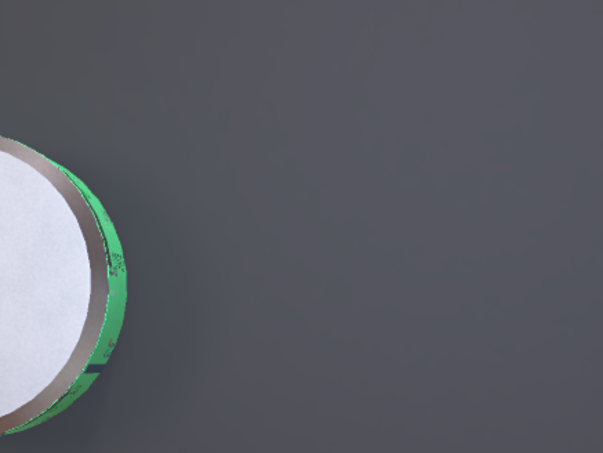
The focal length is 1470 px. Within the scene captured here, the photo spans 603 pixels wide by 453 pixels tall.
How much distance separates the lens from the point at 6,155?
1.306ft

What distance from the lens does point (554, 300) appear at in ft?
1.38

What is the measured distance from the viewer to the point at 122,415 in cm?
42.5

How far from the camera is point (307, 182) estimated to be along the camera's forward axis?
0.43 meters

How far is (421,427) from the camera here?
419mm

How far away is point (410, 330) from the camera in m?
0.42

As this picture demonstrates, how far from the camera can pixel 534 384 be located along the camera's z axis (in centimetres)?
41.7

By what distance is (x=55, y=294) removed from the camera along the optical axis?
0.39m

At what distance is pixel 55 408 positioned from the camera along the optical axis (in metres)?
0.41
